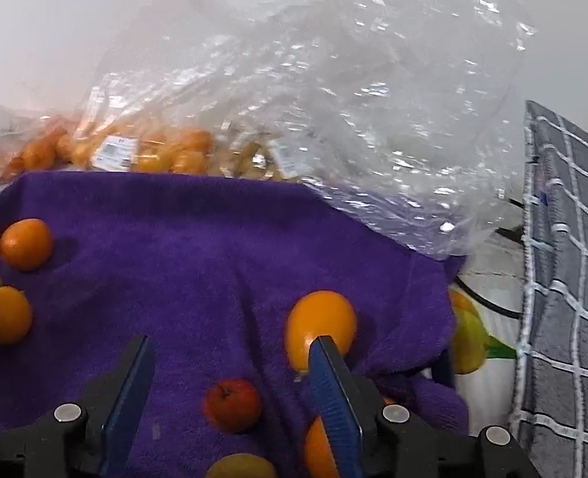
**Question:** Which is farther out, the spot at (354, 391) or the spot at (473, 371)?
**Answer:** The spot at (473, 371).

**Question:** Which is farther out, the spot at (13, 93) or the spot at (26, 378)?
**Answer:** The spot at (13, 93).

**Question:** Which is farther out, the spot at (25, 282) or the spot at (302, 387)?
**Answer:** The spot at (25, 282).

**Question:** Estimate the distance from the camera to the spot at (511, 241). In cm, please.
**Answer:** 25.7 centimetres.

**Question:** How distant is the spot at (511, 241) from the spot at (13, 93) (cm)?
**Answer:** 65.3 centimetres.

